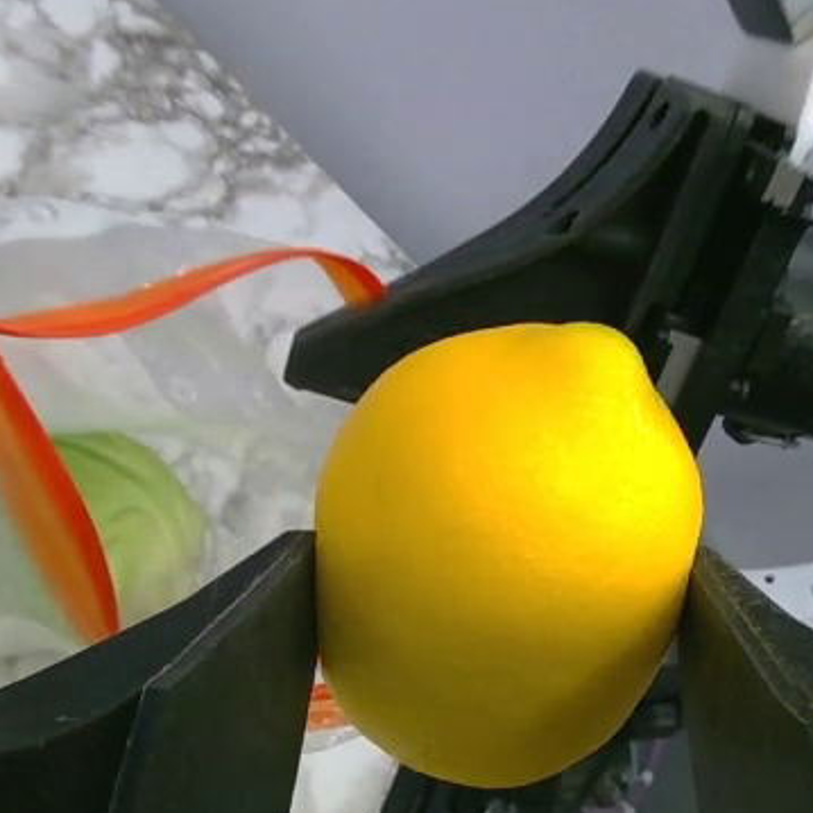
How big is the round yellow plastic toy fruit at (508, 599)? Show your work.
Real span ~ 7.0 cm
Endpoints: (508, 327), (508, 786)
Apparent span = 786 - 327 = 459 px
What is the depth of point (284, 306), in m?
0.585
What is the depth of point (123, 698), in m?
0.080
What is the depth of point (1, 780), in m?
0.060
